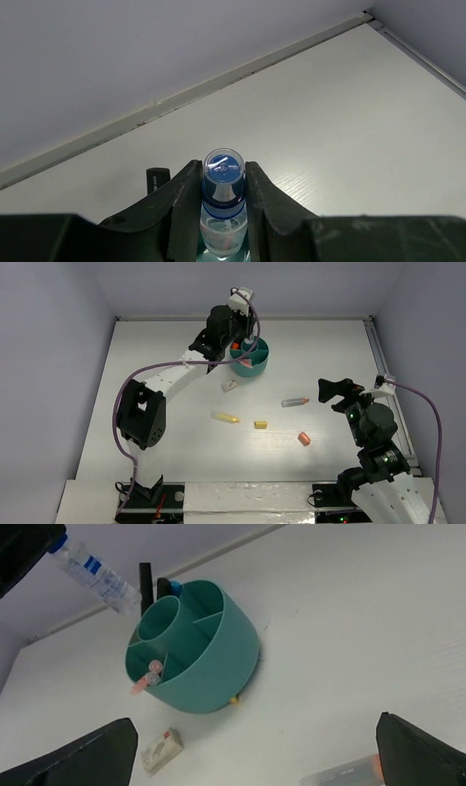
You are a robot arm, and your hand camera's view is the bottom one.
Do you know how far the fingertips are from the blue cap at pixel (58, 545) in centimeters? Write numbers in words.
Thirty-one centimetres
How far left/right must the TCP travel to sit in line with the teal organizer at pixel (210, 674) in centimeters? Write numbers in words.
Left by six centimetres
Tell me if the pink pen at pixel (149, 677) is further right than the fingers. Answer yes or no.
No
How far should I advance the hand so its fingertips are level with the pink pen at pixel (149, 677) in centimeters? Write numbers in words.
Twenty centimetres
